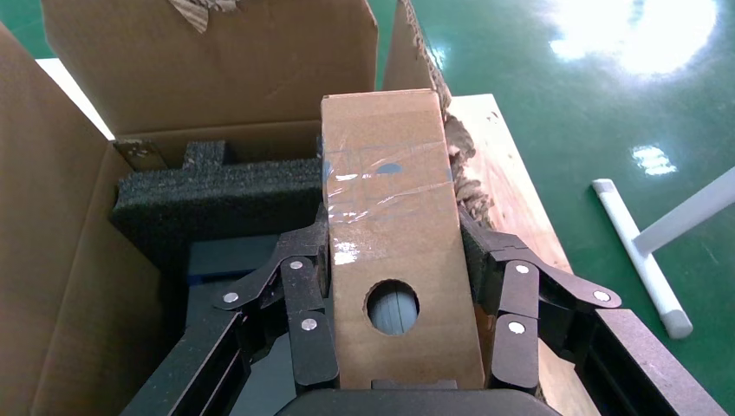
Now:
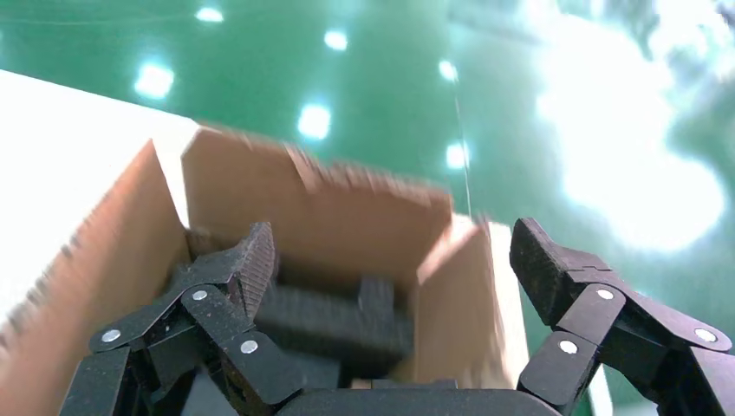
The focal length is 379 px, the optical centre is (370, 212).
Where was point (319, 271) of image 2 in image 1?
[272, 146]
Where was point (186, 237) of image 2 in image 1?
[115, 148]
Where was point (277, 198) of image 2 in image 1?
[180, 63]
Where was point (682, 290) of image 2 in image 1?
[688, 102]
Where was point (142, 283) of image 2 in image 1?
[68, 188]
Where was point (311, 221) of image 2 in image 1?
[230, 80]
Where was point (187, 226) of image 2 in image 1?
[112, 137]
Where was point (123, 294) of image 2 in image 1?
[41, 194]
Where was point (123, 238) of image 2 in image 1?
[1, 126]
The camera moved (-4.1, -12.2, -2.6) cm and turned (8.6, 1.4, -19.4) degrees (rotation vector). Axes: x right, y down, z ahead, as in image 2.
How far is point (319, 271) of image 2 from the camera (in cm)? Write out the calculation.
Same point in image 1: (272, 146)
Lens distortion: small
With the camera's turn undone = (272, 146) rotated by (-8.6, -1.4, 19.4) degrees = (282, 173)
Parallax in y = 173 - 271 = -98 px
Pixels from centre = 173 - 212 = -39 px
Depth = (focal length * move down - pixels from centre * move ahead) / parallax = (379 * (-12.2) - (-39) * (-2.6)) / (-98) = (-4623.8 - 101.4) / (-98) = -4725.2 / (-98) = 48.2 cm
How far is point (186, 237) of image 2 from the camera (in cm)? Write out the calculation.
Same point in image 1: (115, 148)
Lens distortion: small
With the camera's turn undone = (115, 148) rotated by (-8.6, -1.4, 19.4) degrees = (136, 123)
Parallax in y = 123 - 237 = -114 px
Pixels from centre = 123 - 212 = -89 px
Depth = (focal length * move down - pixels from centre * move ahead) / parallax = (379 * (-12.2) - (-89) * (-2.6)) / (-114) = (-4623.8 - 231.4) / (-114) = -4855.2 / (-114) = 42.6 cm
